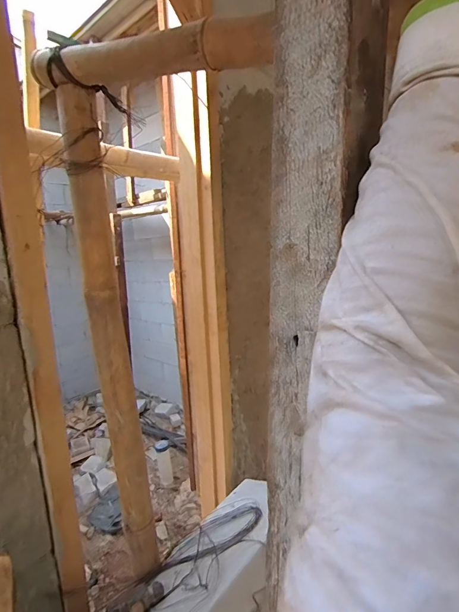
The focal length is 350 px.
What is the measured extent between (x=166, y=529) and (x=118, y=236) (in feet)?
6.798

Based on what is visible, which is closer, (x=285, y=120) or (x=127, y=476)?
(x=285, y=120)

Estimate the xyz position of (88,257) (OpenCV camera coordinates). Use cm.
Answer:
(-24.7, -8.5, 61.2)

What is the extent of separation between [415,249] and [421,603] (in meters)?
0.126

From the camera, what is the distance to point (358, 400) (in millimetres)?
149

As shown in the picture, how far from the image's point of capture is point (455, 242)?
148 millimetres

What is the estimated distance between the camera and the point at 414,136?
167 mm

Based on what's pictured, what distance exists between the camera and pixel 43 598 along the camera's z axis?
2.062 ft

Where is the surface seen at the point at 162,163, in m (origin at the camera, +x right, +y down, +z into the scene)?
(-0.296, -0.628, 1.530)

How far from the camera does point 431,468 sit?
4.85 inches

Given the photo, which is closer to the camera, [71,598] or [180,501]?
[71,598]

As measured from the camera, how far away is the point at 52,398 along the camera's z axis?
0.587 m

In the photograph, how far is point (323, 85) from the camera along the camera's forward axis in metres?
0.196

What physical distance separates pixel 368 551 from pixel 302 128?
0.208m

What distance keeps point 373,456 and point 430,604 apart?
0.043m

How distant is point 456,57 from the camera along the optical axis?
0.161 metres

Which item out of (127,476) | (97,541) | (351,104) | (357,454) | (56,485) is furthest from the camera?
(97,541)

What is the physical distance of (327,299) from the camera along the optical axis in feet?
0.613

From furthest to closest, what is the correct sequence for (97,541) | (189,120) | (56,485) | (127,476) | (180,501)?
(180,501) > (97,541) > (189,120) > (127,476) > (56,485)

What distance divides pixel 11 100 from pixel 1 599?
69.3 centimetres

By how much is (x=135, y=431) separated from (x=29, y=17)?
4.907 feet

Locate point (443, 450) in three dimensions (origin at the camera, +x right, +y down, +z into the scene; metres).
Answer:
(0.078, 0.053, 0.127)
